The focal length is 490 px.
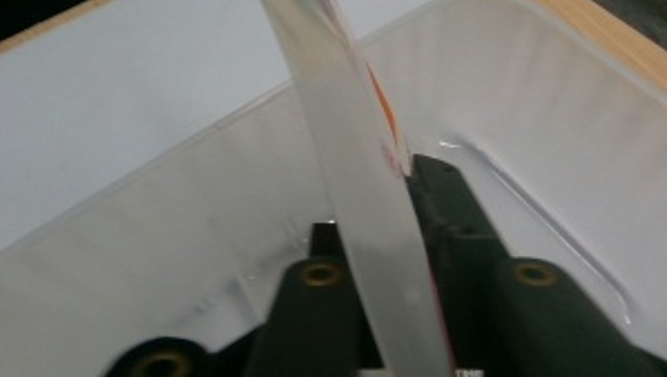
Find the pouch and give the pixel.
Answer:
[355, 179]

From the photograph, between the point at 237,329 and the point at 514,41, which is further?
the point at 237,329

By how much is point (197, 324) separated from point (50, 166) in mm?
135

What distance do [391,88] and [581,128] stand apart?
7.9cm

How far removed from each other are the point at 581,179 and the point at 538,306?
159mm

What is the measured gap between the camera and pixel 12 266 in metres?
0.155

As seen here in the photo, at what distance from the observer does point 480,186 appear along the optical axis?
243 mm

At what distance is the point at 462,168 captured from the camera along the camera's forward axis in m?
0.250

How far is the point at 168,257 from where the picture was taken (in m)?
0.194

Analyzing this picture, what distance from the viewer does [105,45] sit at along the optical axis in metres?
0.321

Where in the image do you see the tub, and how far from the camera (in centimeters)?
(596, 112), 17.6 centimeters

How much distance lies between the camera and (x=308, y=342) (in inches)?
2.44

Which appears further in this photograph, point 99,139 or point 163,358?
point 99,139

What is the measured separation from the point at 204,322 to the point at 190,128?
0.113m

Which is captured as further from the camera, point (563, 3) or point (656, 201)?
point (563, 3)

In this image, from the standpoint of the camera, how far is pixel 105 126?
0.288 m

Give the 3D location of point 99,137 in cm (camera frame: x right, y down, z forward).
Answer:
(-13.6, -3.0, 28.5)

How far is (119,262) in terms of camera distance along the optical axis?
0.180 m

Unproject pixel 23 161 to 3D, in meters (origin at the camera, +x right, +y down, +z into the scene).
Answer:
(-0.178, -0.016, 0.283)
